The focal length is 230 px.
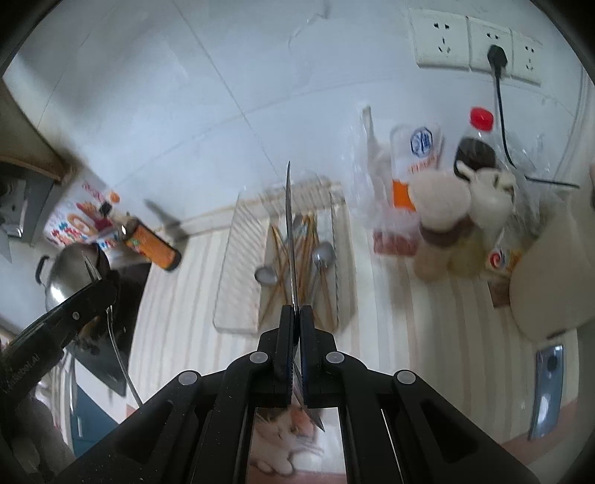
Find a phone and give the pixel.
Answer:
[547, 387]

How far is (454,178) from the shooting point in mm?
203

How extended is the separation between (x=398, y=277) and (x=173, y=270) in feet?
1.65

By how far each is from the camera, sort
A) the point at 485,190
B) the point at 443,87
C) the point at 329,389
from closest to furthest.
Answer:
the point at 329,389 < the point at 485,190 < the point at 443,87

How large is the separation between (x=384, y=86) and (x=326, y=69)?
8.3 centimetres

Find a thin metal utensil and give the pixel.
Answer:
(290, 231)

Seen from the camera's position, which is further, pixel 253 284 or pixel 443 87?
pixel 253 284

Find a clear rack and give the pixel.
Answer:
(238,260)

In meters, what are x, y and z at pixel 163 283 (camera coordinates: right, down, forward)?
(-0.337, 0.077, 0.513)

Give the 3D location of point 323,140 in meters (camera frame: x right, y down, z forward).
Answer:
(0.043, -0.179, 0.332)

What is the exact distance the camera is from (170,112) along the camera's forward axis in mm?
274

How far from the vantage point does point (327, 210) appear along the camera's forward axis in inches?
17.55

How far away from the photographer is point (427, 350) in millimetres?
266

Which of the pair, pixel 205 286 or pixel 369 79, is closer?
pixel 369 79

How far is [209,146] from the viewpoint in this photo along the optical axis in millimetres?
345

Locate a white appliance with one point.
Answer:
(550, 282)

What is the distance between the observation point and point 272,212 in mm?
475

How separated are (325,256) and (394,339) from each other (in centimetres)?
18.0

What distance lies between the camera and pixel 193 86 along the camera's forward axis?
243mm

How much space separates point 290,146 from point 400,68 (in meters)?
0.21

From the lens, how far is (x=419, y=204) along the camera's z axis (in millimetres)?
208
